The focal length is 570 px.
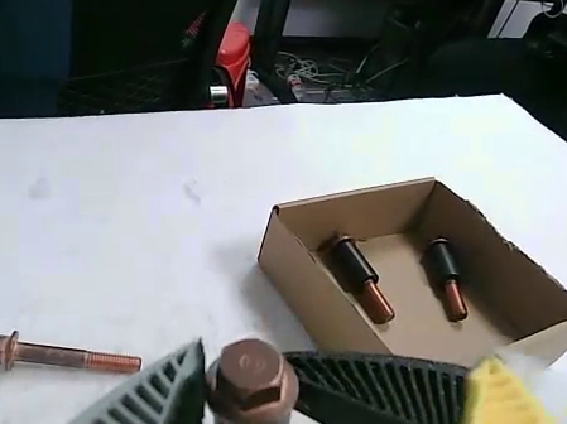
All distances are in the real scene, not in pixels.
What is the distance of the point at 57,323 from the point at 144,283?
0.201 ft

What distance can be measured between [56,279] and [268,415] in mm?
265

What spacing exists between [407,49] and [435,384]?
10.763ft

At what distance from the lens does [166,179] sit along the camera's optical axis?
1.525ft

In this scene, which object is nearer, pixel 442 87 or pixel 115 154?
pixel 115 154

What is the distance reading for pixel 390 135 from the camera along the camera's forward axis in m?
0.631

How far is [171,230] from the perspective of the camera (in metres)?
0.414

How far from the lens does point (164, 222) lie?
419 mm

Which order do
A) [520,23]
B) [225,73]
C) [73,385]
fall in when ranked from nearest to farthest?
1. [73,385]
2. [225,73]
3. [520,23]

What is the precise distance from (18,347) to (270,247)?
17.4cm

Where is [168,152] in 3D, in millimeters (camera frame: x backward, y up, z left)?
(-501, 53, 102)

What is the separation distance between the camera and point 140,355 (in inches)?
12.80

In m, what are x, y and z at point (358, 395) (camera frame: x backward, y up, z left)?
(-0.133, -0.043, -0.017)

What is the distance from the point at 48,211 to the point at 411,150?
37.6 centimetres

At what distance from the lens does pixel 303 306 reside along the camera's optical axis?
378 mm

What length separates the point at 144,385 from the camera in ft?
0.345

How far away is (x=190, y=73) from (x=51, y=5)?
393 millimetres

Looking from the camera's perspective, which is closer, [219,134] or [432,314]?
[432,314]

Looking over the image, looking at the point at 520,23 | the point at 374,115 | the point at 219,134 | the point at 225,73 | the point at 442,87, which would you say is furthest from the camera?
the point at 520,23

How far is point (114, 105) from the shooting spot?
0.864 m

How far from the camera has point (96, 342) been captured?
32.4 centimetres

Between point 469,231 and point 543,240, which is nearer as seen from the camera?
point 469,231

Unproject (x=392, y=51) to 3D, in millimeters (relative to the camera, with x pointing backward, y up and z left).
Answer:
(-3411, 934, -627)
